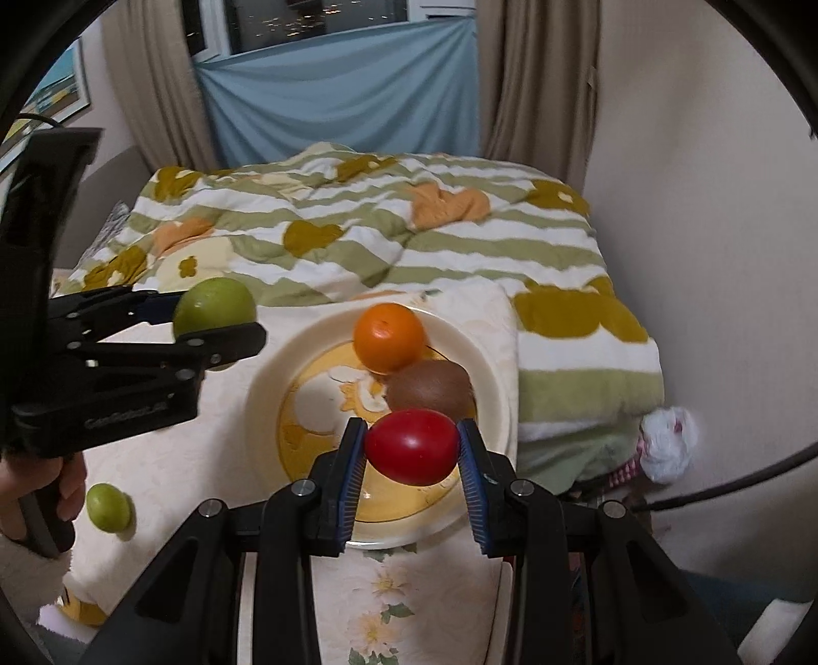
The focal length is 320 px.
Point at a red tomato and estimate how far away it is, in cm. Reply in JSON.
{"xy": [413, 446], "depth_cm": 10.2}
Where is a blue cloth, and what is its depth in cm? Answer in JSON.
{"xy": [396, 86], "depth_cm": 99.1}
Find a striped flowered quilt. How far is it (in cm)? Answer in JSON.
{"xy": [458, 213], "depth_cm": 74.3}
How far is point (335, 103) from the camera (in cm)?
105.7
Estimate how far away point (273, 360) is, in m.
0.249
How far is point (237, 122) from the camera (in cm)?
108.1
